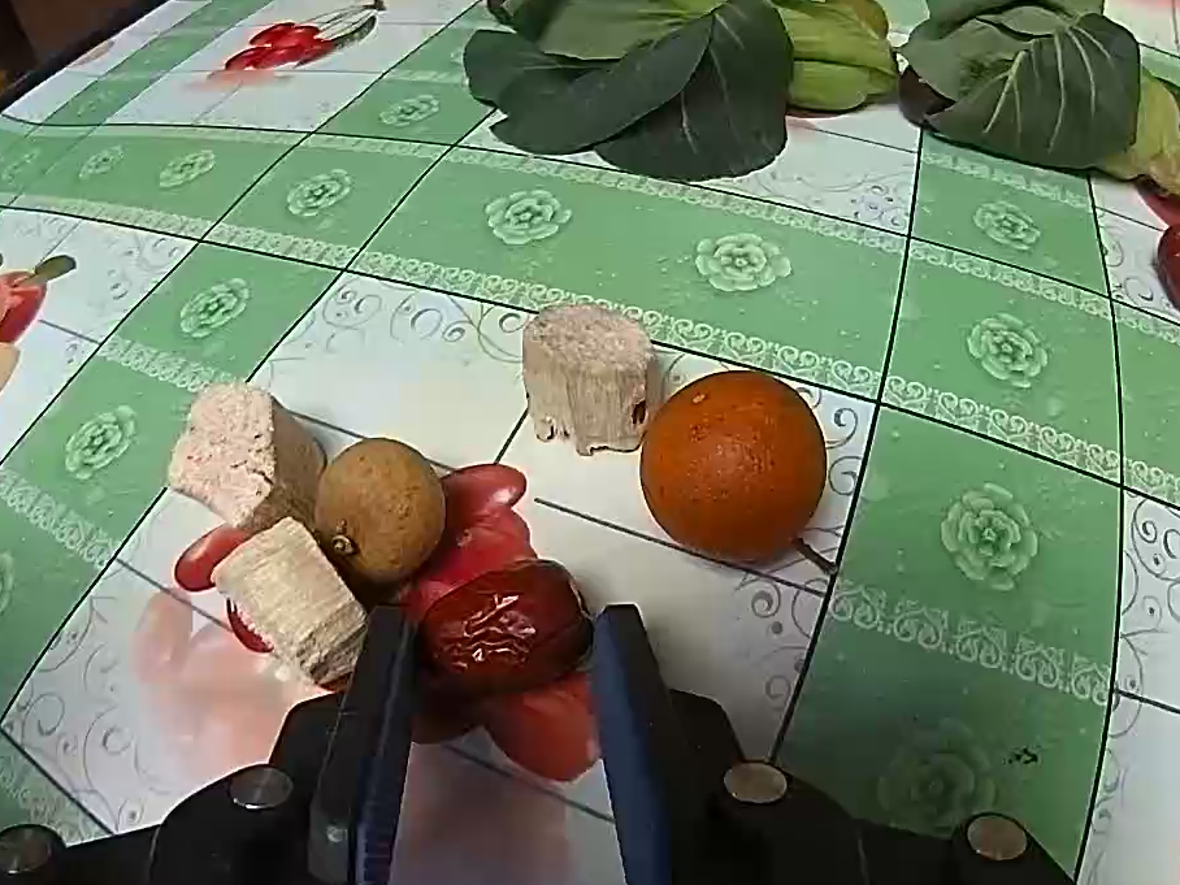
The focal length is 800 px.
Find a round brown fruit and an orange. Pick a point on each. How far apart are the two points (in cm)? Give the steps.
Round brown fruit: pixel (382, 511), depth: about 13.4 cm
Orange: pixel (733, 465), depth: about 11.9 cm
Offset in the image plane: about 5.6 cm
Depth offset = 13.4 - 11.9 = 1.5 cm
Distance = sqrt(offset in the image plane^2 + depth offset^2) = sqrt(5.6^2 + 1.5^2) = 5.8 cm
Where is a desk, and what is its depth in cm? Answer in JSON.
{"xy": [1003, 550], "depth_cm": 12.7}
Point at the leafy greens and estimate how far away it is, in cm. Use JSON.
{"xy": [640, 69], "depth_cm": 21.5}
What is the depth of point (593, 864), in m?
0.109
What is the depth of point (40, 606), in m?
0.157
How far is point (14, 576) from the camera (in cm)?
16.3
